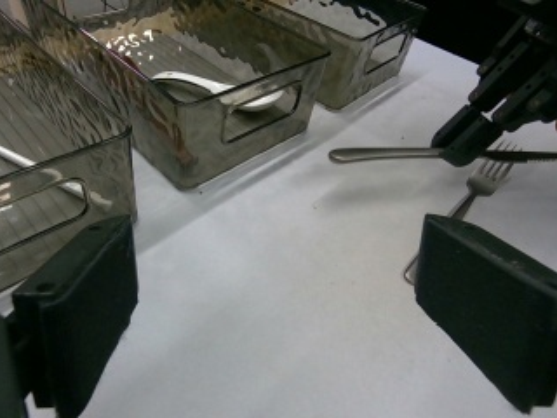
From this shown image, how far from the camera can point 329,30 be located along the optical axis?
351mm

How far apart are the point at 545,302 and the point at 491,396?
7.52 inches

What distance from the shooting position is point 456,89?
18.91 inches

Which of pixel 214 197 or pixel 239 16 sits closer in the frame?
pixel 214 197

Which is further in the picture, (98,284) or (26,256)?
(26,256)

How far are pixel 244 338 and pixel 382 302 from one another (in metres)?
0.093

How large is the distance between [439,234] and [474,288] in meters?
0.014

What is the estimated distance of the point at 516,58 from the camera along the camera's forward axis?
0.282 meters

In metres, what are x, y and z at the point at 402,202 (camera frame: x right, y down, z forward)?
(0.101, -0.005, 0.318)

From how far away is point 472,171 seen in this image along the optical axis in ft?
1.200

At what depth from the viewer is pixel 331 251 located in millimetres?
268

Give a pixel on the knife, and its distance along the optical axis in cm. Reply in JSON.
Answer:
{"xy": [390, 154], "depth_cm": 31.3}

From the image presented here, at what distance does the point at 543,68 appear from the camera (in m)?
0.262

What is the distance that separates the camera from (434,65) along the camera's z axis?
1.714 feet

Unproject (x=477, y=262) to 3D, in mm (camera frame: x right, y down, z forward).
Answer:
(40, 11, 79)

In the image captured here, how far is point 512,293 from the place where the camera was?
7.2 centimetres

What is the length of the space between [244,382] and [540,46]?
29.2 centimetres

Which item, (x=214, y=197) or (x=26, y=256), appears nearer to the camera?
(x=26, y=256)
